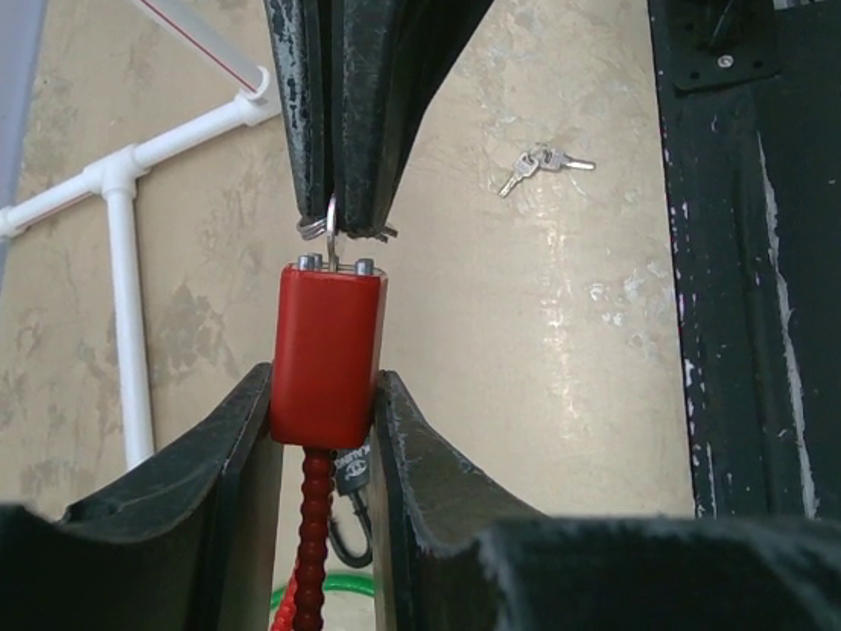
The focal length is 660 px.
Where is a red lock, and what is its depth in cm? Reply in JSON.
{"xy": [332, 300], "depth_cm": 11.0}
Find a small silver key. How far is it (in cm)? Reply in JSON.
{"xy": [529, 163], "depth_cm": 52.3}
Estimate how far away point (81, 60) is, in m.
0.788
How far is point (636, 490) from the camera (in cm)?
43.9
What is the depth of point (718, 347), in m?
0.435
